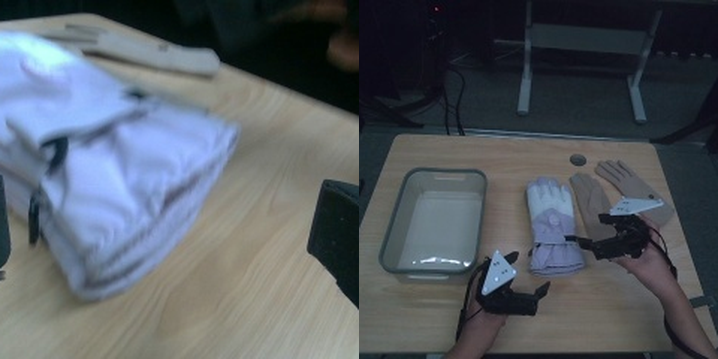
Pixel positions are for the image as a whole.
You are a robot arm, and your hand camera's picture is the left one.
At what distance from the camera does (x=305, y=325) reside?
176 mm

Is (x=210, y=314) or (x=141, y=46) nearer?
(x=210, y=314)

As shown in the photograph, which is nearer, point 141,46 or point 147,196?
point 147,196

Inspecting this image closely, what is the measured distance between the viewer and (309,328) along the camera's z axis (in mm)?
176

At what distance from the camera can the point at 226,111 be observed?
0.360 m

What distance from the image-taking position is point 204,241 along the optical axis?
20.5cm

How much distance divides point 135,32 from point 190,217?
424mm

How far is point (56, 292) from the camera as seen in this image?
0.499ft

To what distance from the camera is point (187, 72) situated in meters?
0.413

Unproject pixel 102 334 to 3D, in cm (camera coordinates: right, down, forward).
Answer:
(-3.5, 7.1, 14.3)

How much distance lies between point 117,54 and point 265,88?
19.3 cm

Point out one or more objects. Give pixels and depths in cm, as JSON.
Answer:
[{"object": "cuff", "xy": [126, 194], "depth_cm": 16.0}]

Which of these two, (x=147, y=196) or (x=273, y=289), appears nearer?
(x=147, y=196)

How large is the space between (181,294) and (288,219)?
0.106 m

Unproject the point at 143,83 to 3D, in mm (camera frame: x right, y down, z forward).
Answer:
(-43, -112, 374)

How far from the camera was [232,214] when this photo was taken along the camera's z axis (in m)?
0.230

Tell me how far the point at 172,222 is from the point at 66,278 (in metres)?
0.067

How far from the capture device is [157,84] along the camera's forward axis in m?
0.377
